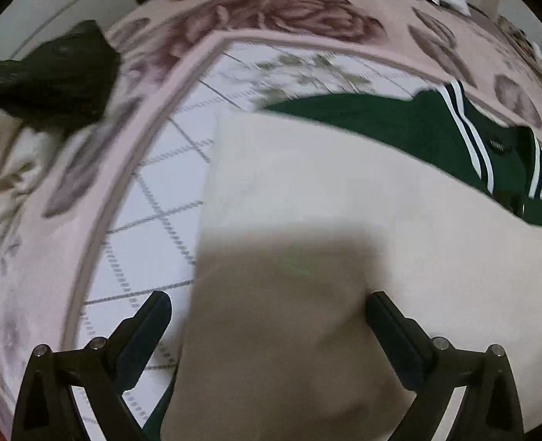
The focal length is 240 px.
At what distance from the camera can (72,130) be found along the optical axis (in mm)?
251

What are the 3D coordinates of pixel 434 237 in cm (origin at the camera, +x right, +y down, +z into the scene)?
(11.5, 1.1, 13.8)

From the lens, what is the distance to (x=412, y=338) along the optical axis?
2.82 inches

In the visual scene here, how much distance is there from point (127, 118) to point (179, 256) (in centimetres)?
22.2

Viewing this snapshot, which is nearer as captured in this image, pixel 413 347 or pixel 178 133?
pixel 413 347

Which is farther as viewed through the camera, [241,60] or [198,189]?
[241,60]

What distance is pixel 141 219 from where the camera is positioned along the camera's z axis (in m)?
0.20

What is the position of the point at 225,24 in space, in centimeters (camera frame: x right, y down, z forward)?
(-8.7, -38.7, 34.7)

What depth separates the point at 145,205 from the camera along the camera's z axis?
20.0cm

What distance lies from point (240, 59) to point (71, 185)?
29.0 centimetres

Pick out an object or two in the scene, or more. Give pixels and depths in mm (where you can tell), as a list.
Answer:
- flat cream sleeve (324,192)
- green varsity jacket (400,126)
- black garment (45,76)
- quilted bedspread (165,201): 200 mm

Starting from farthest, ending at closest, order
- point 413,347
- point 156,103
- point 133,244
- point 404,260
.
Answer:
1. point 156,103
2. point 133,244
3. point 404,260
4. point 413,347

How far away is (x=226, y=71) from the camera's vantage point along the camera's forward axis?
27.2 centimetres

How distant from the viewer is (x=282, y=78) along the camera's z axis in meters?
0.26

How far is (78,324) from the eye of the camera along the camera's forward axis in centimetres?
15.9

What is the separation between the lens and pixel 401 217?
0.14m

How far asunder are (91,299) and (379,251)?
24.5 cm

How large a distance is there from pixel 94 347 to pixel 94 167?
25.9 cm
